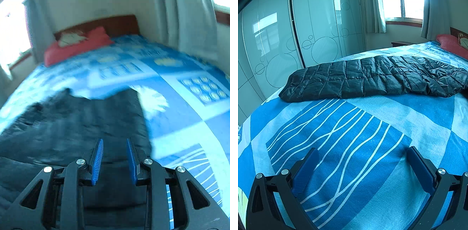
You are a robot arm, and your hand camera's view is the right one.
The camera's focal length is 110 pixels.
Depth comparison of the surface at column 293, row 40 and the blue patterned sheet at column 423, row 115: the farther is the surface at column 293, row 40.
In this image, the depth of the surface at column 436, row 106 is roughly 12.7 cm.
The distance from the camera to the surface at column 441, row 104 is 12.7 cm.
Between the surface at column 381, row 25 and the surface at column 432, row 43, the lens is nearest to the surface at column 432, row 43.
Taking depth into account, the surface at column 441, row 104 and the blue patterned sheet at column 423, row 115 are 4.7 cm apart.
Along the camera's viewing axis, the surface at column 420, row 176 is 6.8 cm out.
